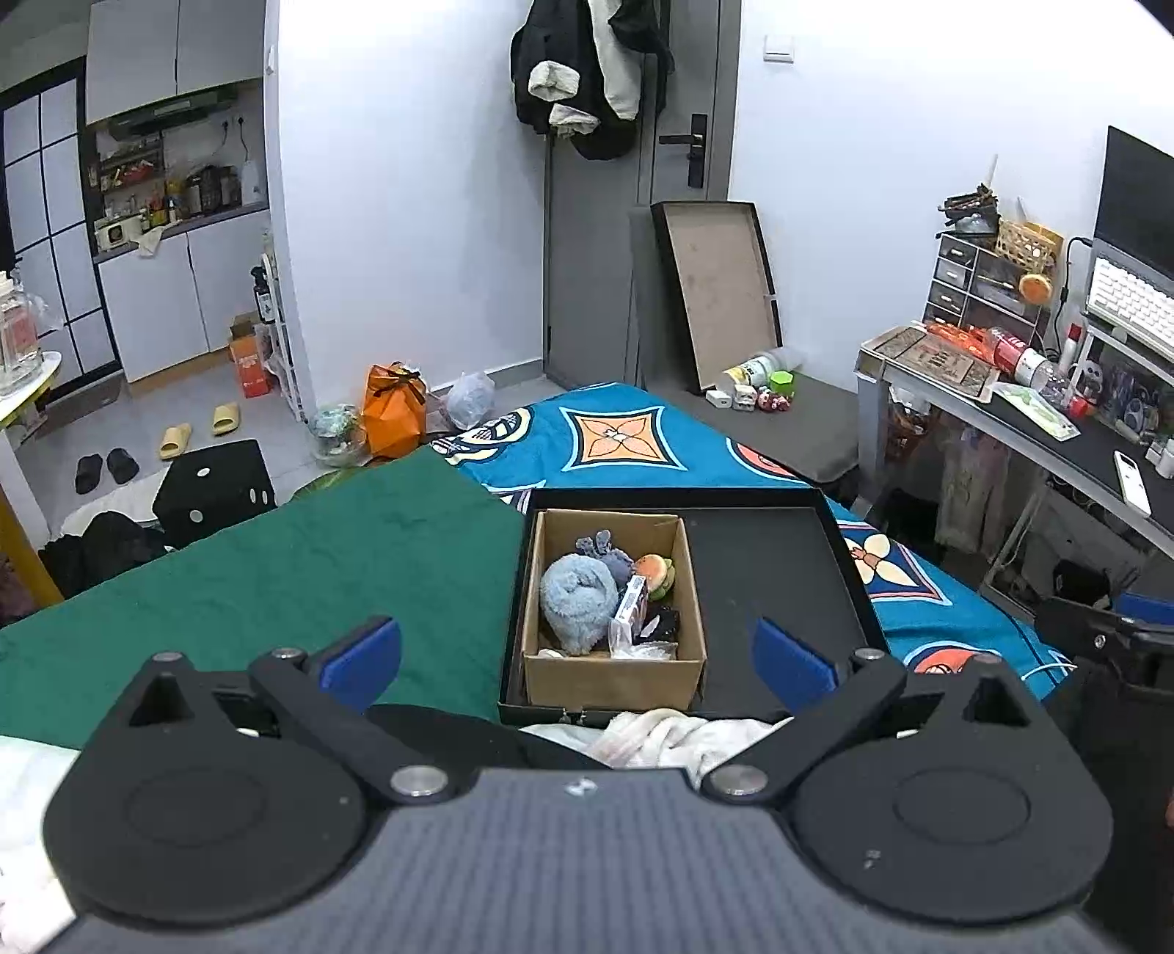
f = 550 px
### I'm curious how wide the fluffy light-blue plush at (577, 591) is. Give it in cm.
7.7 centimeters.

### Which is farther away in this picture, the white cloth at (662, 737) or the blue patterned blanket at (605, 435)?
The blue patterned blanket.

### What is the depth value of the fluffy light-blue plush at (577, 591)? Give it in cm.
53.0 centimeters.

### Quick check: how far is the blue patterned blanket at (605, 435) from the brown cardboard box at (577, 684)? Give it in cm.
53.6 centimeters.

